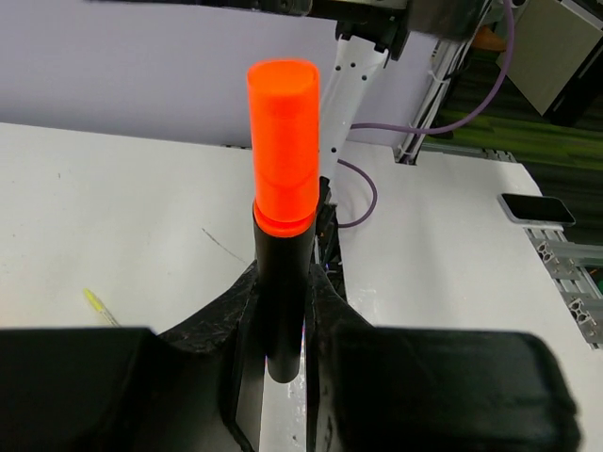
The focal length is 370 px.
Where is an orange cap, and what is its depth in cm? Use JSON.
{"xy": [284, 87], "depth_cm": 7.3}
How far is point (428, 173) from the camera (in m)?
0.780
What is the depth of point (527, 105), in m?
2.954
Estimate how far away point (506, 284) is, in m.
0.616
